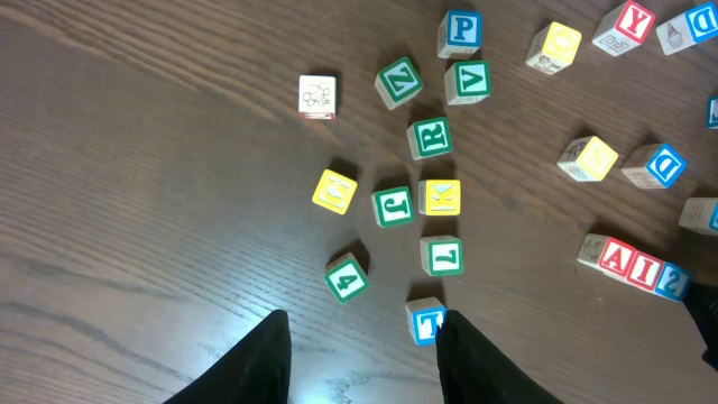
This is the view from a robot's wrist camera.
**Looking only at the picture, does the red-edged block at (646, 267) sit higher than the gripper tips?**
yes

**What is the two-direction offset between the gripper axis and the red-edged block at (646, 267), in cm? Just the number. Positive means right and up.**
+25.9, -12.5

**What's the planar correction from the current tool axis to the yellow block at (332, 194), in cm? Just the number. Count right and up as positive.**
-2.4, -5.7

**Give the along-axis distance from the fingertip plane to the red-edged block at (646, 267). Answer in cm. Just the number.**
19.8

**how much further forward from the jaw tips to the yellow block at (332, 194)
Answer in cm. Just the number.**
20.7

